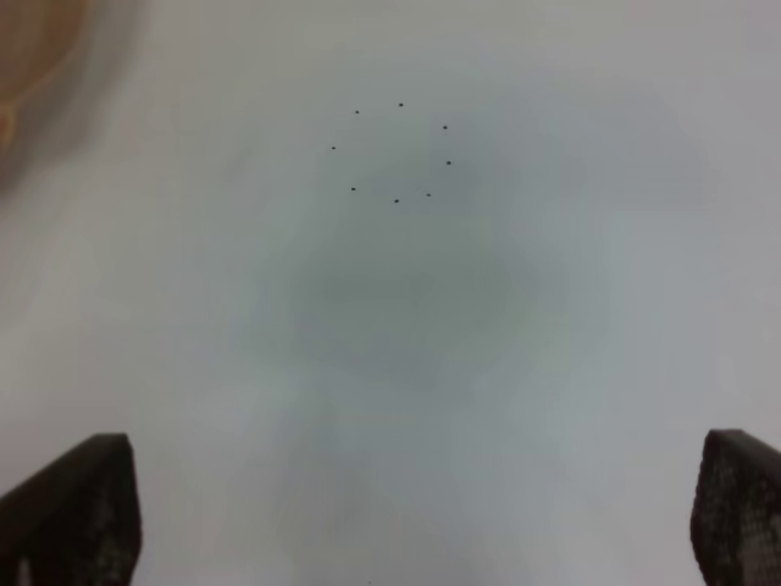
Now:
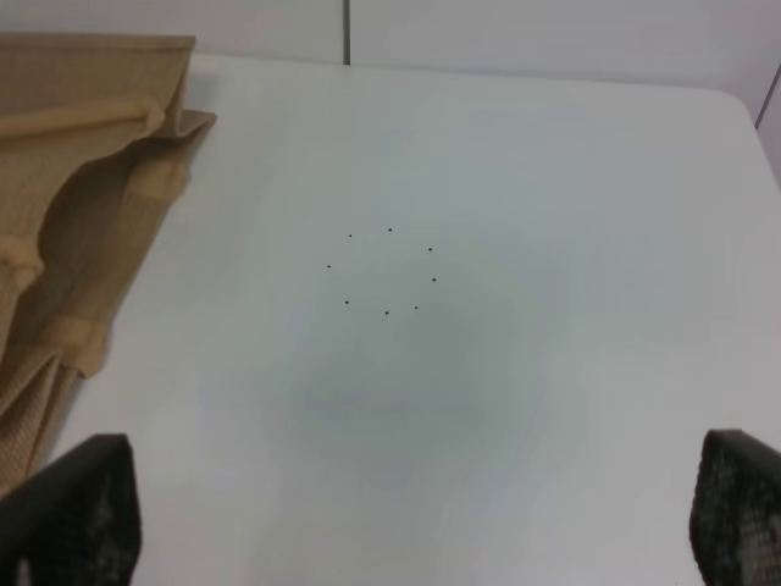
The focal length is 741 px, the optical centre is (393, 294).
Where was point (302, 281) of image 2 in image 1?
[301, 166]
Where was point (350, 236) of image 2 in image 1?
[354, 113]
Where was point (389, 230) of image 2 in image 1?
[399, 104]
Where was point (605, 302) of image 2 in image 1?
[634, 186]
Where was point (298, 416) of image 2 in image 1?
[301, 317]
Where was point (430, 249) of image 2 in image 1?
[442, 128]
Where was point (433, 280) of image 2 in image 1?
[445, 163]
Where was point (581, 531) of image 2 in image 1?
[598, 437]
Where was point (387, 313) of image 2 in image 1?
[395, 201]
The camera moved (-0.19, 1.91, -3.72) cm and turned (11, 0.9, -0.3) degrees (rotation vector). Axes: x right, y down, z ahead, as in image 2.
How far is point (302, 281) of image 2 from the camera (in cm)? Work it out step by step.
In image 1: (301, 166)
Lens distortion: small
Without the rotation = (301, 166) rotated by (-11, -0.9, 0.3) degrees = (291, 309)
Shift in y = 309 − 281 = 28 px
Pixels from centre = 309 − 294 = 15 px
Depth = (focal length × move down − pixels from centre × move ahead) ÷ shift = (741 × 1.91 − 15 × (-3.72)) ÷ 28 = (1415.31 − (-55.8)) ÷ 28 = 1471.11 ÷ 28 = 52.5 cm
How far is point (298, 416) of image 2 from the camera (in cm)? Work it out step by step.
In image 1: (301, 317)
Lens distortion: small
Without the rotation = (301, 317) rotated by (-11, -0.9, 0.3) degrees = (286, 462)
Shift in y = 462 − 416 = 46 px
Pixels from centre = 462 − 294 = 168 px
Depth = (focal length × move down − pixels from centre × move ahead) ÷ shift = (741 × 1.91 − 168 × (-3.72)) ÷ 46 = (1415.31 − (-624.96)) ÷ 46 = 2040.27 ÷ 46 = 44.4 cm
